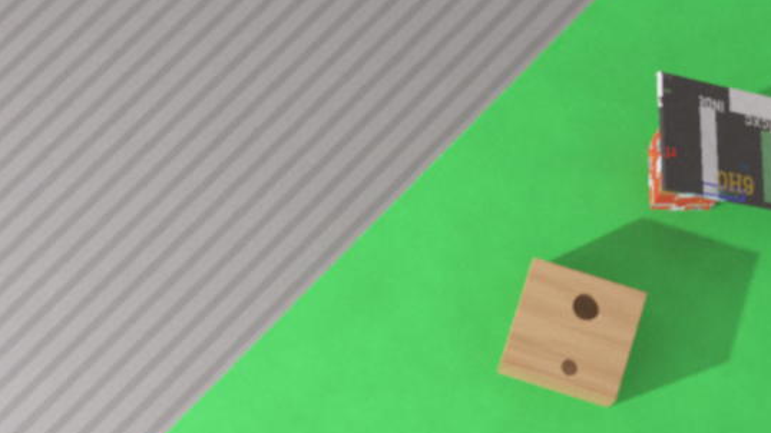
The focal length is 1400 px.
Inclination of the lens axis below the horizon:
75°
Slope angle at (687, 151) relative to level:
31°
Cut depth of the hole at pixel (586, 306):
1 inch
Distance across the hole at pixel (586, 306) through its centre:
1 inch
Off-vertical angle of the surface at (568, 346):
90°
